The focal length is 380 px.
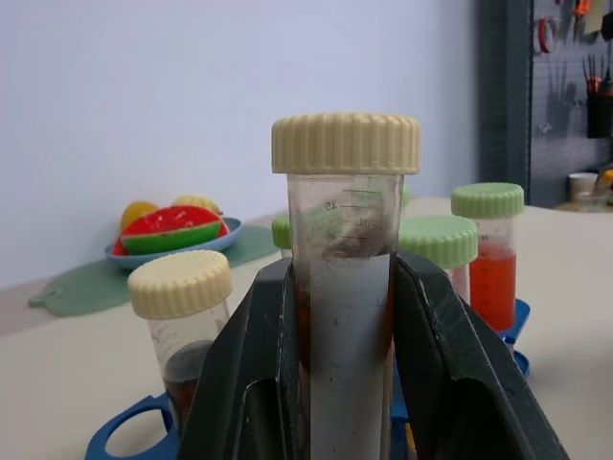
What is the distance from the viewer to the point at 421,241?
13.5 centimetres

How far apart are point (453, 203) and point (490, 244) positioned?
2.8 centimetres

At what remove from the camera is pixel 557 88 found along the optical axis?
1101 mm

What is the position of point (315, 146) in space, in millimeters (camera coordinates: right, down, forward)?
(2, -17, 75)

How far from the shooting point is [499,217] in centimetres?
18.5

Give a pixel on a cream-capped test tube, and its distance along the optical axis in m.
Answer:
(345, 288), 0.082 m

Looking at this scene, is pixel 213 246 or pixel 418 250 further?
pixel 213 246

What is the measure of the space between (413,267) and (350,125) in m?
0.033

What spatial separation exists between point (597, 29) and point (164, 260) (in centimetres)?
156.7

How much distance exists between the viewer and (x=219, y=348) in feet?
0.215

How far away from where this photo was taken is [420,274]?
0.078 meters

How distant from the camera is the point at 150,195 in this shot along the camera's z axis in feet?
2.015

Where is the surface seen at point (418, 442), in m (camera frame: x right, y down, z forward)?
(0.021, 0.039, 0.070)

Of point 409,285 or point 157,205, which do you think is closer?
point 409,285

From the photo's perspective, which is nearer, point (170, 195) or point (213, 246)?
point (213, 246)

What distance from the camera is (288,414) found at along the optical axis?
0.061 meters

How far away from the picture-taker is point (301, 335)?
89 mm

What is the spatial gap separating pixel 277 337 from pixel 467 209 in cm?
15.3
